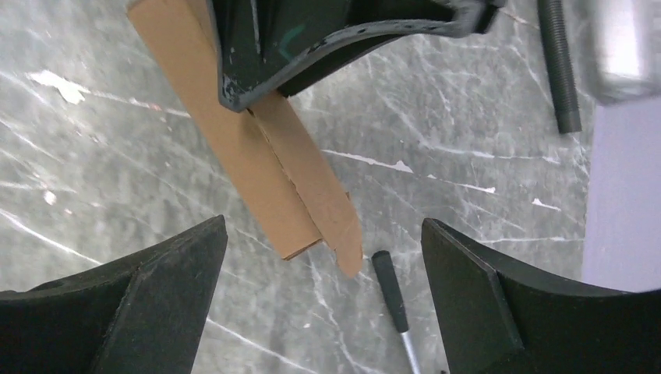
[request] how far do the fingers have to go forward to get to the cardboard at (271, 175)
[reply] Still 5.3 cm.
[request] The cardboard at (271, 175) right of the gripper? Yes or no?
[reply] No.
